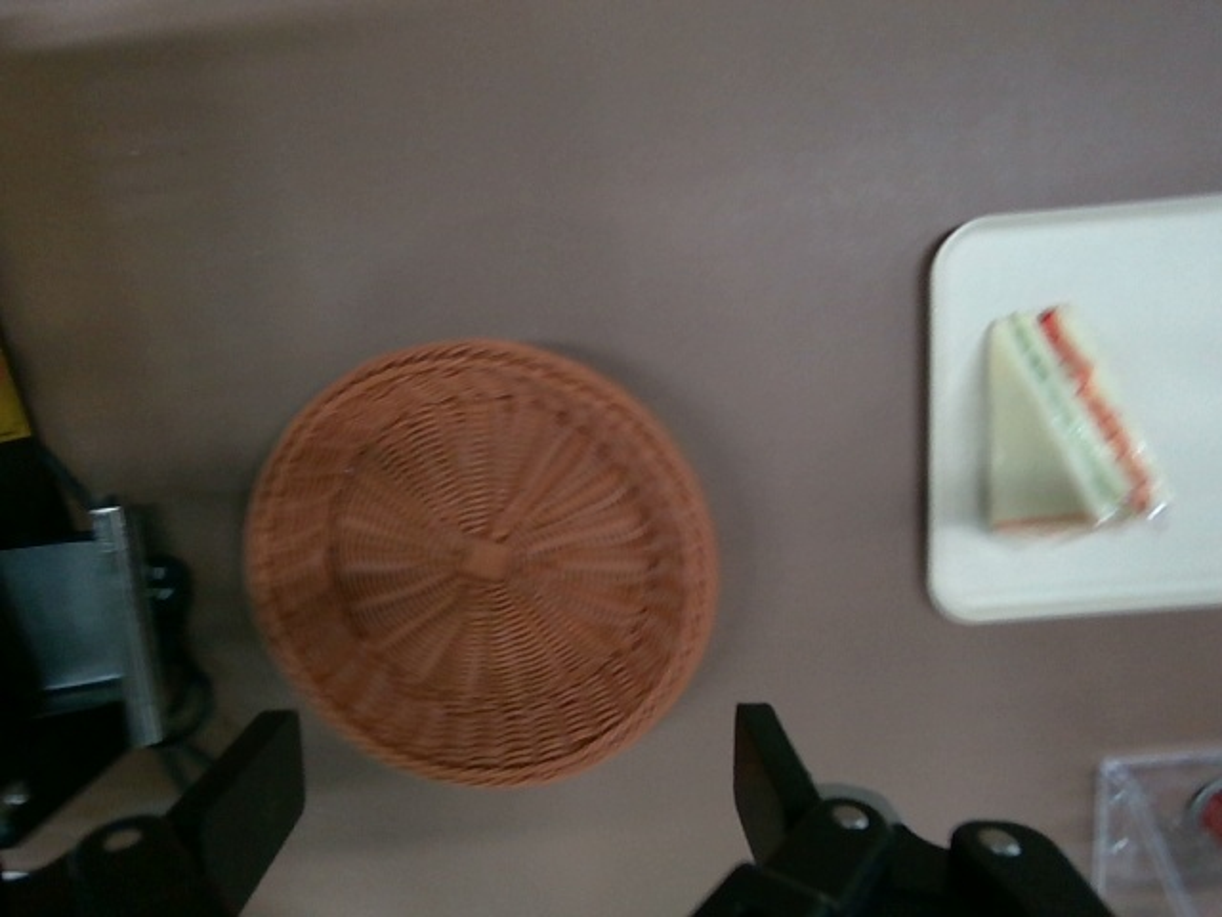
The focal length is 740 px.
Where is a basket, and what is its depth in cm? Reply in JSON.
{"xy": [482, 553], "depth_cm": 49.8}
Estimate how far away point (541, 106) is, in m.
0.45
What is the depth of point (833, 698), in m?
0.53
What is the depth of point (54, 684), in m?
0.46
